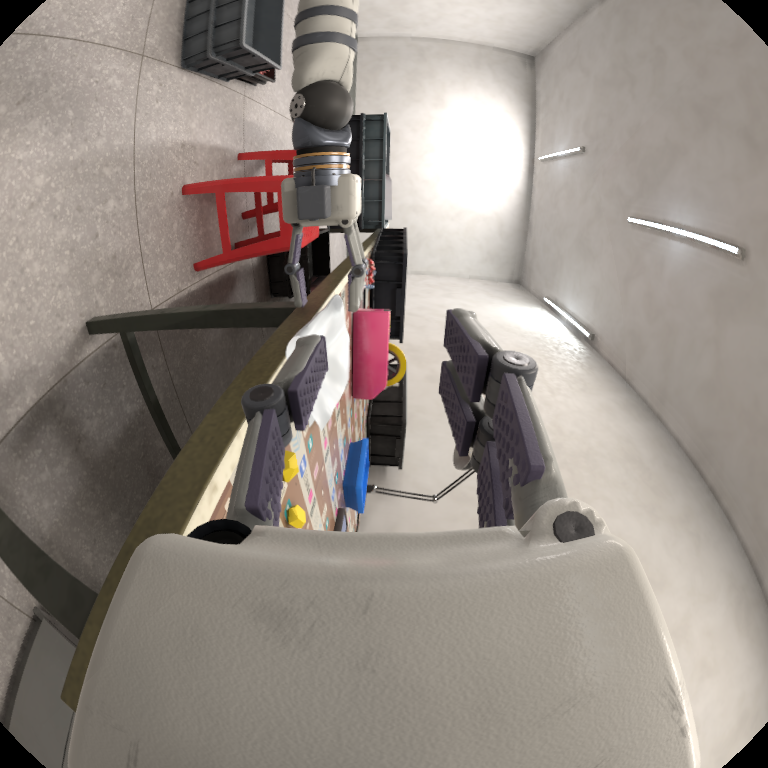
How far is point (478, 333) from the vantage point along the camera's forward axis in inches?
4.20

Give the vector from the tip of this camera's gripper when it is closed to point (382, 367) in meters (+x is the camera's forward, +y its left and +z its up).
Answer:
(0.579, 0.004, 0.032)

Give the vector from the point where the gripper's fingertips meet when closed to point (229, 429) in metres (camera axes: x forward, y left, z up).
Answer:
(0.063, 0.107, -0.037)

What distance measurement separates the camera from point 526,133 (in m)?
3.155

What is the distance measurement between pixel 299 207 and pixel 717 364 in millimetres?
2238

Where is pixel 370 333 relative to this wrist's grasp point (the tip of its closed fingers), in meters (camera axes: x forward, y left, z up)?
(0.554, 0.031, 0.107)

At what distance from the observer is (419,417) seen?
65.32 inches

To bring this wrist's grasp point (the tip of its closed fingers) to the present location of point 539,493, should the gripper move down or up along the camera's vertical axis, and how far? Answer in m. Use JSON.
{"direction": "down", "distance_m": 0.027}

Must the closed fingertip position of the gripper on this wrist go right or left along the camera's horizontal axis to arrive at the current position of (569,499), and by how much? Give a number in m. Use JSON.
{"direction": "right", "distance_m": 0.032}

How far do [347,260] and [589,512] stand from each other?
0.746 m

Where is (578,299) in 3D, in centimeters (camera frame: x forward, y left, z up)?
(280.2, -211.1, 91.7)

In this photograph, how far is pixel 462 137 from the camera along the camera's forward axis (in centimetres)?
333.6

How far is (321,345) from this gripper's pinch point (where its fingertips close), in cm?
3.0

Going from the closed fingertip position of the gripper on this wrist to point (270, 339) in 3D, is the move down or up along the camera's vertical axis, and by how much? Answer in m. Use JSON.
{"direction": "up", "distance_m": 0.042}

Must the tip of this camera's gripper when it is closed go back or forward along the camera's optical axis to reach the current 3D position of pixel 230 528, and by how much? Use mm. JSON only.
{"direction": "back", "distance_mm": 78}

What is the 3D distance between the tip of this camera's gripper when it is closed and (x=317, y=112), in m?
0.286

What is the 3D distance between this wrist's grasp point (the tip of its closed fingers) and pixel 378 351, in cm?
57.1

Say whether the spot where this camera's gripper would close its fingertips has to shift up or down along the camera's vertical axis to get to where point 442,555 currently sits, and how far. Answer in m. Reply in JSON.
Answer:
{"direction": "down", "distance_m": 0.030}

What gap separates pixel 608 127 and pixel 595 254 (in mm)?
1378

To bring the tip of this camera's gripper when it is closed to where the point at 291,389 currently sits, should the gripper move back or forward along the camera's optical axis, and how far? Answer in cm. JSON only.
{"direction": "back", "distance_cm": 3.0}
